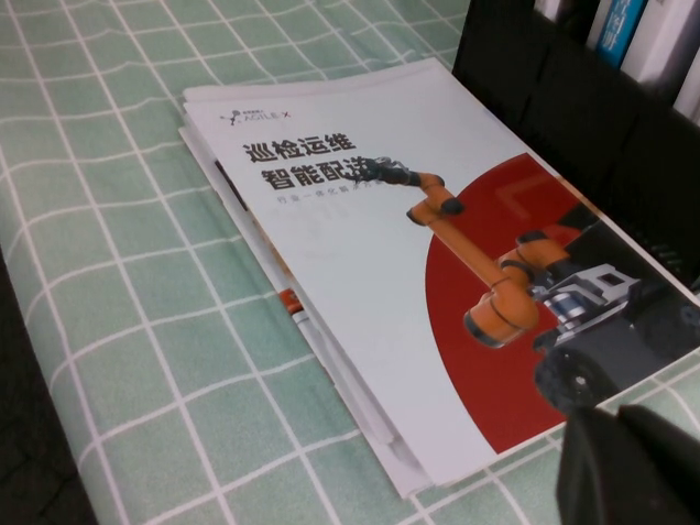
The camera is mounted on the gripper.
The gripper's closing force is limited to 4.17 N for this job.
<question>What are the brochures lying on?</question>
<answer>The brochures are lying on the green cloth with white grid lines.</answer>
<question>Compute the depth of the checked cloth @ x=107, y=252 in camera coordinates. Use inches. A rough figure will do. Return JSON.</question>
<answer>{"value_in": 15}</answer>
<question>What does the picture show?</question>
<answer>A small stack of printed brochures with an orange robot arm on the cover lies on a green checked cloth, beside a black holder with books in it.</answer>
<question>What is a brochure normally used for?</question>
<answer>A brochure is normally used to give people information about a product, service or company.</answer>
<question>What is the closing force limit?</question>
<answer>The closing force limit is 4.17 N.</answer>
